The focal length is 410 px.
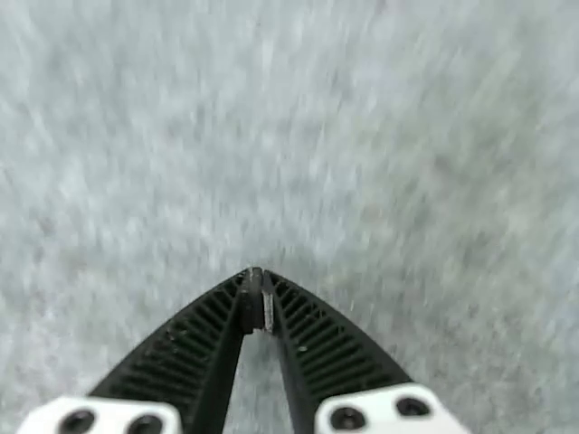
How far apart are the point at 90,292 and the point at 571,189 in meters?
0.169

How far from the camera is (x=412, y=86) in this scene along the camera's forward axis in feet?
0.475

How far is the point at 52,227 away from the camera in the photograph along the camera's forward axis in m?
0.136

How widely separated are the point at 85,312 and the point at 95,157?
51 millimetres

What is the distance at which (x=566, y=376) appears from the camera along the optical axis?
140mm

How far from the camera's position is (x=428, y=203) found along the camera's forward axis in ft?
0.467

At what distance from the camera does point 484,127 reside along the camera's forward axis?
0.145m

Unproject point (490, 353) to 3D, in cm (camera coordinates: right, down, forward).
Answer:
(7.2, 4.8, 13.9)

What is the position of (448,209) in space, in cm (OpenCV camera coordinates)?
(5.9, -0.1, 14.3)

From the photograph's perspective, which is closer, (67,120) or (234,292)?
(234,292)

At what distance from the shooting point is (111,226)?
137 mm

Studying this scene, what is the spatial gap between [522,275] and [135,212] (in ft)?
0.439

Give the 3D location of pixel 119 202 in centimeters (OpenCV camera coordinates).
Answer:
(-5.3, -0.3, 13.7)

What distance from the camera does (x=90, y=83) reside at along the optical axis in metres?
0.139

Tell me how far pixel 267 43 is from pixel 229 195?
55 millimetres

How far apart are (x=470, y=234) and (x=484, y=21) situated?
0.252ft

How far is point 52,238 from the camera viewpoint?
135 millimetres

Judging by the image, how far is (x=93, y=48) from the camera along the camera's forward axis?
14.0 centimetres

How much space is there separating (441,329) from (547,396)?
4.3 centimetres
